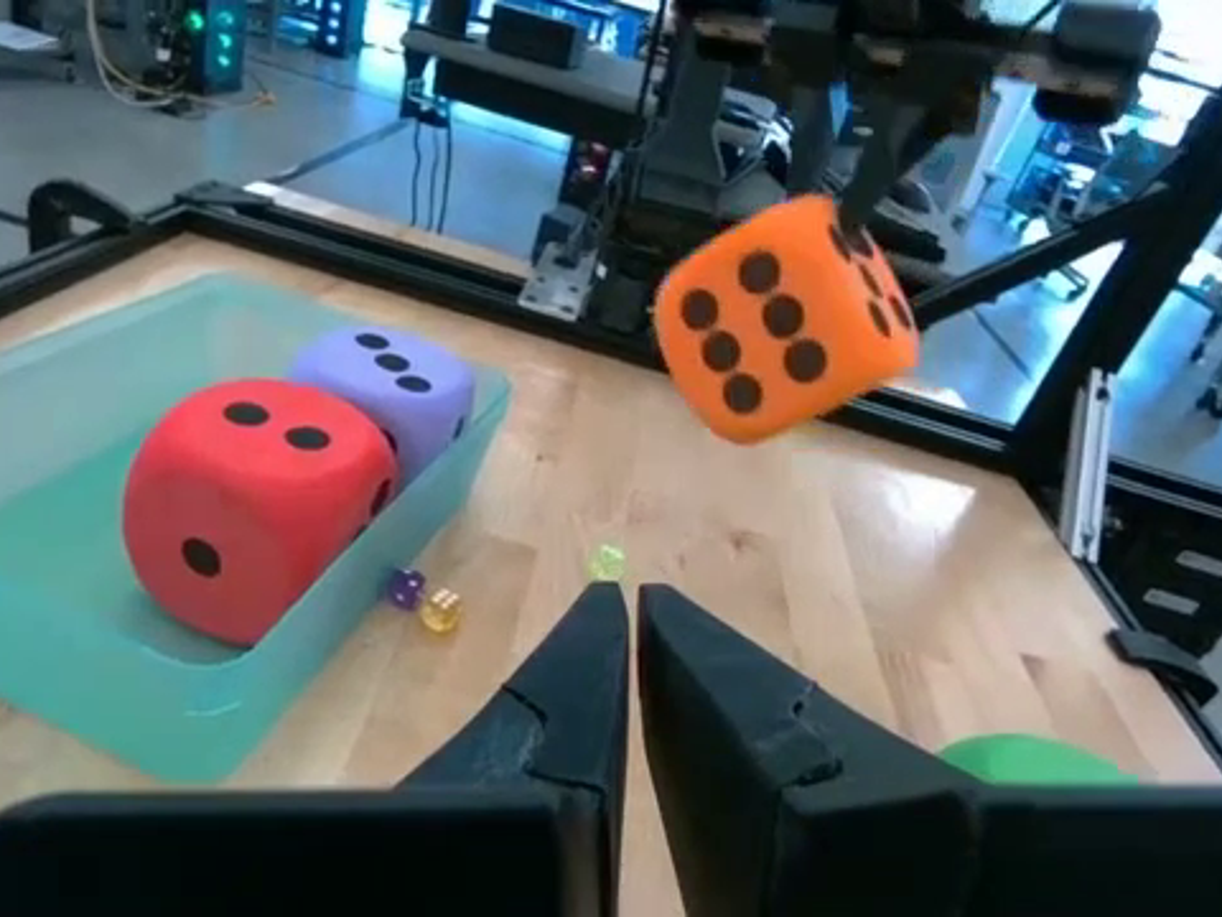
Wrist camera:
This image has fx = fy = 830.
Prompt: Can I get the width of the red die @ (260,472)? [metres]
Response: Approx. 0.10 m

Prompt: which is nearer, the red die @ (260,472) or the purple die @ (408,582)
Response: The red die

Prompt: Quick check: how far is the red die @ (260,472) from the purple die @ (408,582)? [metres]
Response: Approx. 0.10 m

